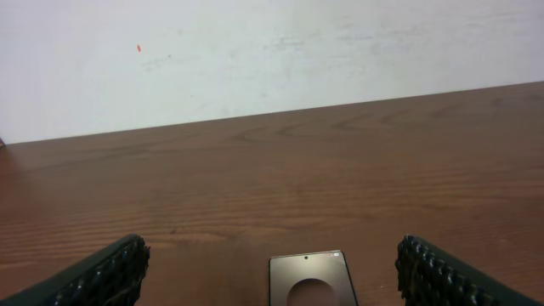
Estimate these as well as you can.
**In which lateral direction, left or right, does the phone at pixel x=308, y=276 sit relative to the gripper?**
Right.

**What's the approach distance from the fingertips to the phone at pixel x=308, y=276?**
4 inches.

